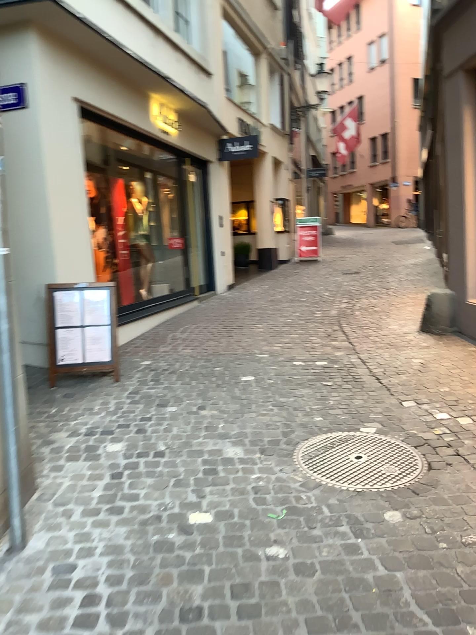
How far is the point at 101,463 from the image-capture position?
2.97m

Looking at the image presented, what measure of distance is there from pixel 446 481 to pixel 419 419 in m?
0.85

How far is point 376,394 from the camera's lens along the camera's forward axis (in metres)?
4.00

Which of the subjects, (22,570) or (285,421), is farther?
(285,421)

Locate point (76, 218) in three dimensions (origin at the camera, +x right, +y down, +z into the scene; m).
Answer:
(-1.49, -0.86, 4.95)

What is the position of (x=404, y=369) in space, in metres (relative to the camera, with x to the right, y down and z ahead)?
(1.43, 0.51, 4.53)

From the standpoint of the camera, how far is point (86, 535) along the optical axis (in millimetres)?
2314

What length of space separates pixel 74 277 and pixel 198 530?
3.22 meters

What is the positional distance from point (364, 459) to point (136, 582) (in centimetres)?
147

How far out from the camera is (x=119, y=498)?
2.60 meters

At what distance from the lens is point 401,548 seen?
2.16 metres

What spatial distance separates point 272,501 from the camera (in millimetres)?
2562

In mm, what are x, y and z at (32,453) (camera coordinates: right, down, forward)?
(-1199, 839, 3102)

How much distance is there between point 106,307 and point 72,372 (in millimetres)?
616

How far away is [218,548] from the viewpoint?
7.23ft

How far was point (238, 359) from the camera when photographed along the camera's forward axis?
4945 mm

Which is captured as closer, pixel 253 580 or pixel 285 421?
pixel 253 580

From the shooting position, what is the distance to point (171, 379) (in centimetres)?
444

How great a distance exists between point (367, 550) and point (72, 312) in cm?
308

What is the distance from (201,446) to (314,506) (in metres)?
0.89
